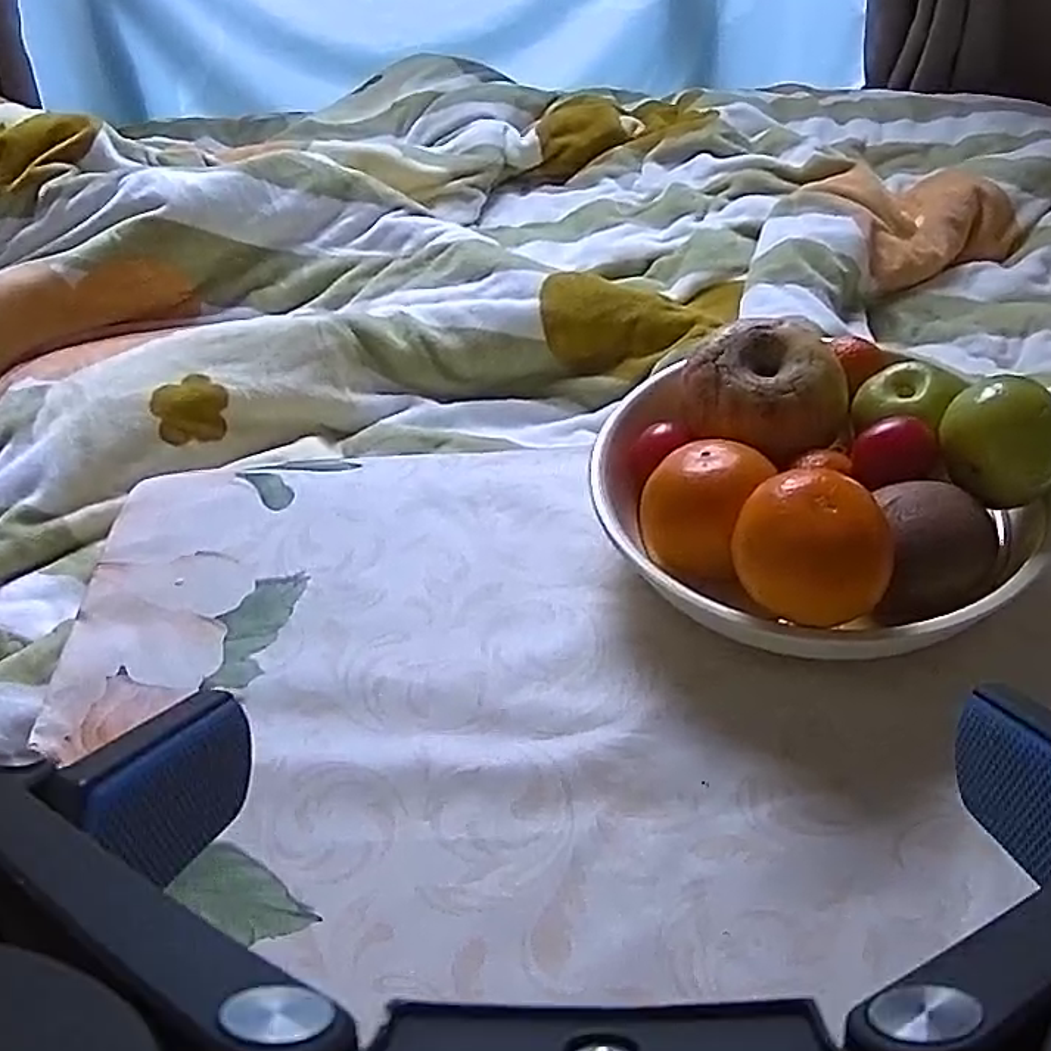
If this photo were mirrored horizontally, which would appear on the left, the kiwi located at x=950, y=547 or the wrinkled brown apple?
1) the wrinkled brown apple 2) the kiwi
2) the kiwi
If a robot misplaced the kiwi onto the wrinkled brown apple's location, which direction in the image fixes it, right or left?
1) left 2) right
2) right
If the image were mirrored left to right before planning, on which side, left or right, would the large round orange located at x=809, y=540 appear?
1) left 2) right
1) left
